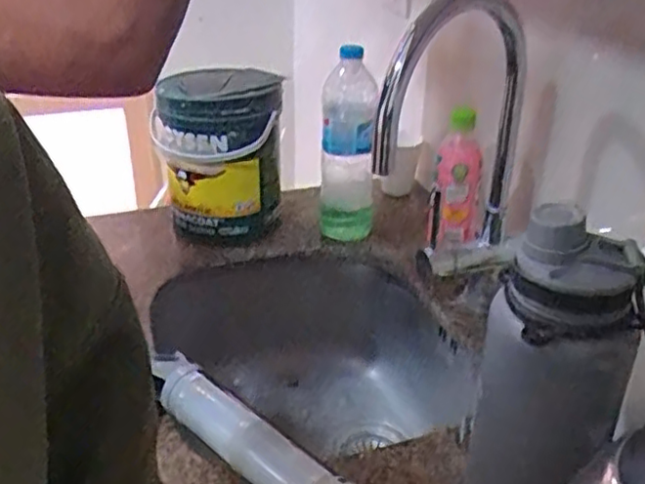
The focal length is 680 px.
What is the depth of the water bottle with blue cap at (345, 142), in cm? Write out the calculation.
Edges: (350, 43), (347, 241)
Physical span ≈ 28.5 cm
Apparent span = √((350 − 347)² + (241 − 43)²) = 198 px
Distance from the camera = focal length × physical span / apparent span = 680 × 28.5 / 198 = 97.9 cm
